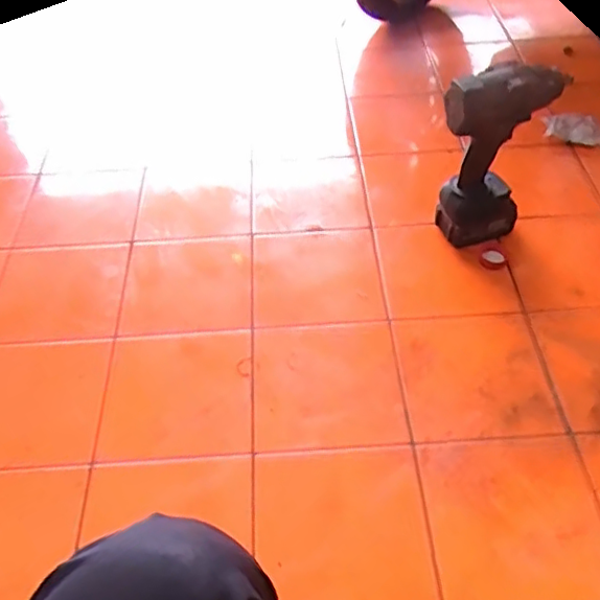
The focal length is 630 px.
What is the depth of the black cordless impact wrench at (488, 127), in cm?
92.3
